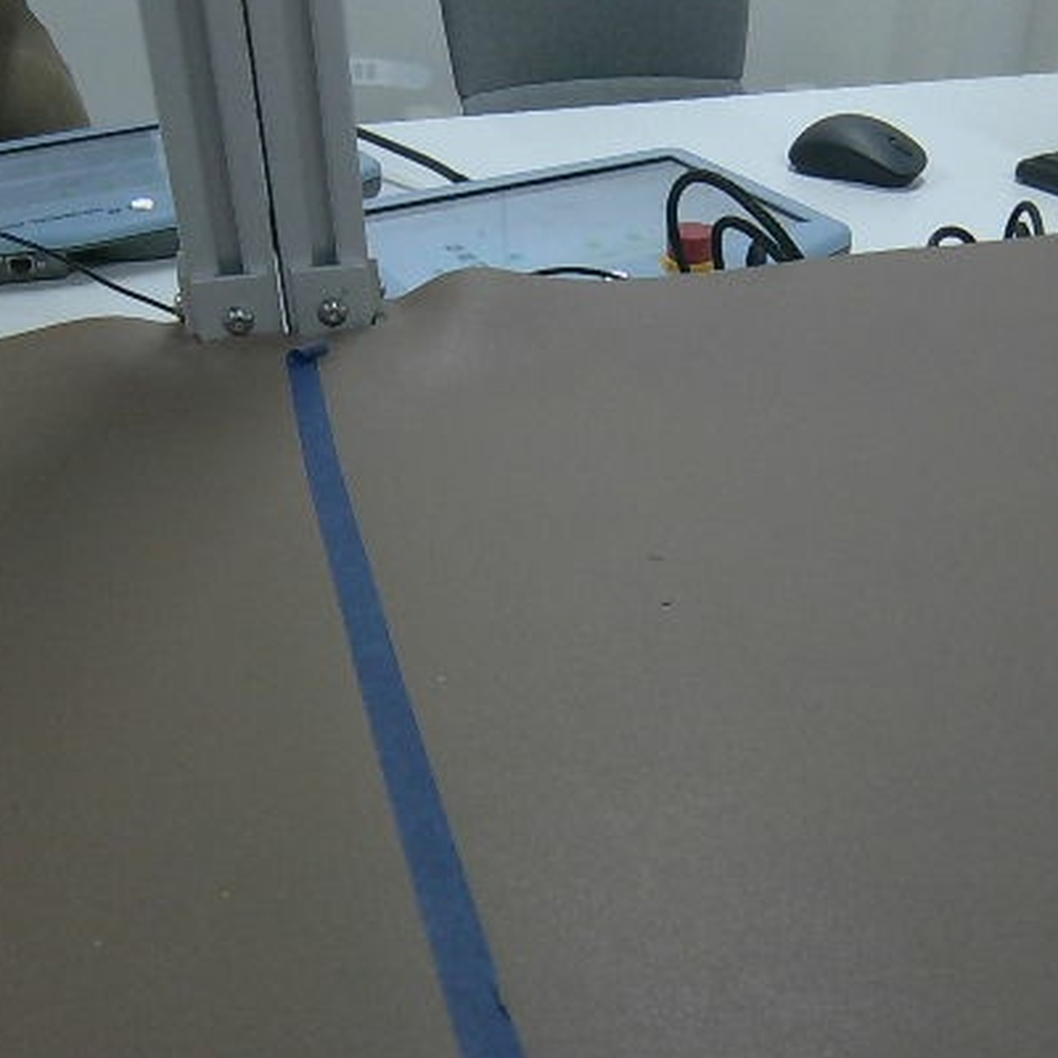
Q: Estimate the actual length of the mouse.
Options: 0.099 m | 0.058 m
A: 0.099 m
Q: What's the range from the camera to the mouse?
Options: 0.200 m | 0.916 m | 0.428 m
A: 0.916 m
